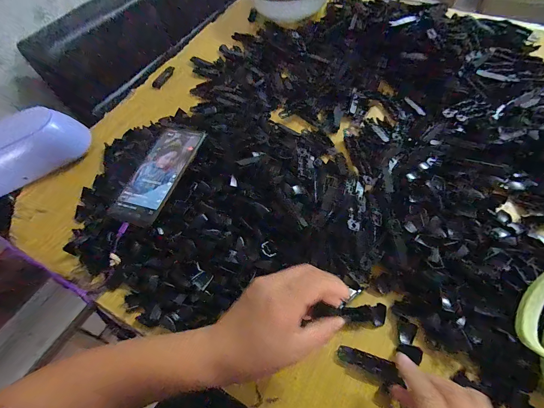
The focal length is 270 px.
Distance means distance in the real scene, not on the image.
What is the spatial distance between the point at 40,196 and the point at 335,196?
446 mm

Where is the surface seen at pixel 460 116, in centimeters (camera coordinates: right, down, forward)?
(29.5, -13.7, 43.0)

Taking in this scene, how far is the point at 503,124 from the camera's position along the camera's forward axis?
40.8cm

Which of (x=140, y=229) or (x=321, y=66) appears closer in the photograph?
(x=140, y=229)

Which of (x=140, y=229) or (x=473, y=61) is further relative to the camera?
(x=473, y=61)

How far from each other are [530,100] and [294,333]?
0.51 meters

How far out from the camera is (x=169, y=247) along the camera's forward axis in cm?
34.2

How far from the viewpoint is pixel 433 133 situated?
1.390 feet

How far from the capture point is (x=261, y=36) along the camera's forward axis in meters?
0.61

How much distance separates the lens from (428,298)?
0.983ft

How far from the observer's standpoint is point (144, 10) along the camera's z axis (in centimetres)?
93.8

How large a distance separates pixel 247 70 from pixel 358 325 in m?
0.49

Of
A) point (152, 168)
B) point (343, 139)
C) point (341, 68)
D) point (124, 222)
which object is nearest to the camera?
point (124, 222)

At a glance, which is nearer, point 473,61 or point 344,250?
point 344,250

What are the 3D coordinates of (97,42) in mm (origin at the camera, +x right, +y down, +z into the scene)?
(-541, -501, 850)

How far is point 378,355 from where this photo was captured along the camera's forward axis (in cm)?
28.7

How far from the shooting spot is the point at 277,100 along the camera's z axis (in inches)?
19.41

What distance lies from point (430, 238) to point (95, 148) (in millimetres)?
519

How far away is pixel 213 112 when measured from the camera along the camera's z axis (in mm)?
472

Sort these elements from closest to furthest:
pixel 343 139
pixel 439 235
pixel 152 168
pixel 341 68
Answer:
pixel 439 235 → pixel 152 168 → pixel 343 139 → pixel 341 68

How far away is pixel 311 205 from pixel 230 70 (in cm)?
36.1

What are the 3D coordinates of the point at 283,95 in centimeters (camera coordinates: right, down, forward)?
(2.1, -19.6, 49.6)

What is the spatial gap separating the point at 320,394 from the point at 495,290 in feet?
0.71
